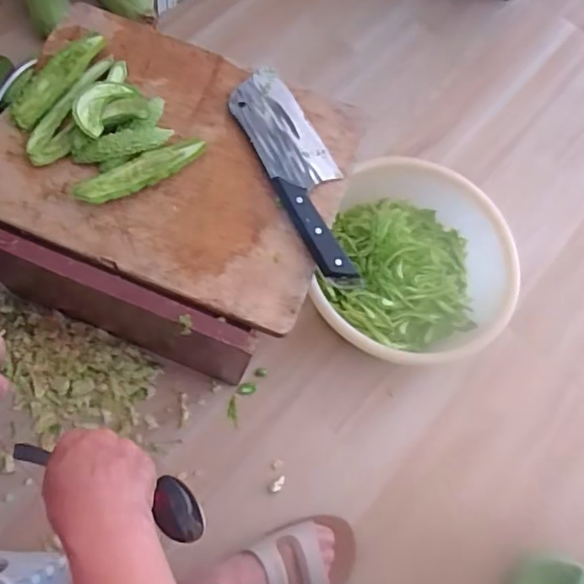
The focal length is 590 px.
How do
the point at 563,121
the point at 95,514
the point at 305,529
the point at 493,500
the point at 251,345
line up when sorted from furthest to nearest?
1. the point at 563,121
2. the point at 493,500
3. the point at 305,529
4. the point at 251,345
5. the point at 95,514

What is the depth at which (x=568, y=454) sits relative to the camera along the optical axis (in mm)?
842

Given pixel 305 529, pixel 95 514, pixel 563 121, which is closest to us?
pixel 95 514

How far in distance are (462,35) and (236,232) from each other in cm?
68.3

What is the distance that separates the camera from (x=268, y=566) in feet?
2.273

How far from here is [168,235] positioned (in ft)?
1.990

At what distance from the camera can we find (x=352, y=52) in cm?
101.8

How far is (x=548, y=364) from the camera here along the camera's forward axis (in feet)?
2.882

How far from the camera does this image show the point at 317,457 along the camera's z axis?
2.612ft

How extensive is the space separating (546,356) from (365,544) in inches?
14.55

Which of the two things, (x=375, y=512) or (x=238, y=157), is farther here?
(x=375, y=512)

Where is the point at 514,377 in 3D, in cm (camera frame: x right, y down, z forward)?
(31.0, 11.7, 86.1)

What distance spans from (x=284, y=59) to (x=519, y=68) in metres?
0.416

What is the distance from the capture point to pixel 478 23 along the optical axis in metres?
1.054

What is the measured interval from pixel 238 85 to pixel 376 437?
1.608 feet

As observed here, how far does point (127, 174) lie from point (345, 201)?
14.62 inches

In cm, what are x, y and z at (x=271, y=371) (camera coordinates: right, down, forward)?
(-3.0, 10.7, 81.9)

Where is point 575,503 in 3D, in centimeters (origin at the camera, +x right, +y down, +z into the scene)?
(36.7, 27.2, 82.1)

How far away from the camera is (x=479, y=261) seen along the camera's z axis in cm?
89.4

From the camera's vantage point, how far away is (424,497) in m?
0.797

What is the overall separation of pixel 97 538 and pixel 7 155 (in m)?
0.425

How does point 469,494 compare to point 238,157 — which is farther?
point 469,494

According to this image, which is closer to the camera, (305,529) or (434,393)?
(305,529)
